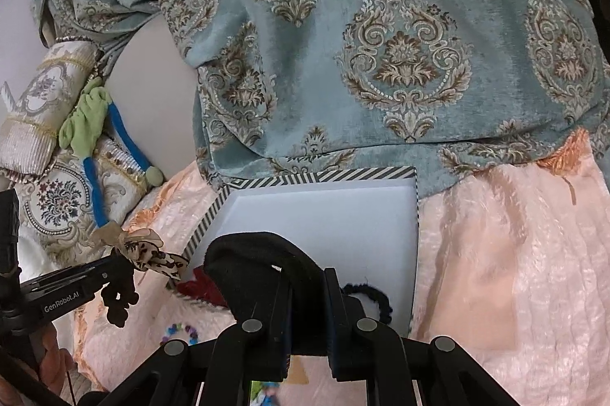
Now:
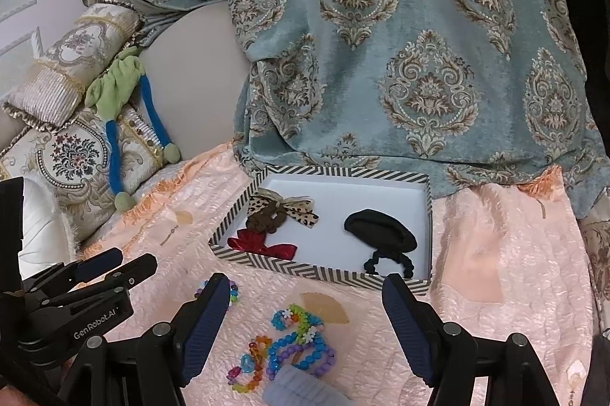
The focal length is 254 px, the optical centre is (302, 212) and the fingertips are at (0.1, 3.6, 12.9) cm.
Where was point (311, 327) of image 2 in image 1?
[260, 392]
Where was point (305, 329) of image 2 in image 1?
[255, 394]
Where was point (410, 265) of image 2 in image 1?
[387, 306]
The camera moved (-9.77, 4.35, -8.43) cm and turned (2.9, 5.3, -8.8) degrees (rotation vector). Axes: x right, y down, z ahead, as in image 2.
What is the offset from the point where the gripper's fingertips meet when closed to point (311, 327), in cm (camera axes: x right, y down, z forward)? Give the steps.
Same point in image 1: (260, 392)
Lens distortion: too large to triangulate
Depth by eye: about 27.3 cm
Right of the camera: about 1.0 cm
Down from the camera: about 13.4 cm
From the fingertips = (right, down, depth) - fingertips = (1.0, 13.4, 27.3) - (0.1, 3.6, 12.9) = (0.9, 9.8, 14.4) cm
Between the fingers? no
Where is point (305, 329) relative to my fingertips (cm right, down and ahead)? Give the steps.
Same point in image 1: (255, 394)
Lens distortion: too large to triangulate
Depth by eye: about 27.4 cm
Right of the camera: about 0.3 cm
Down from the camera: about 13.8 cm
From the fingertips = (right, down, depth) - fingertips = (0.3, 13.8, 27.4) - (0.1, 3.6, 12.9) = (0.2, 10.2, 14.5) cm
Between the fingers? no
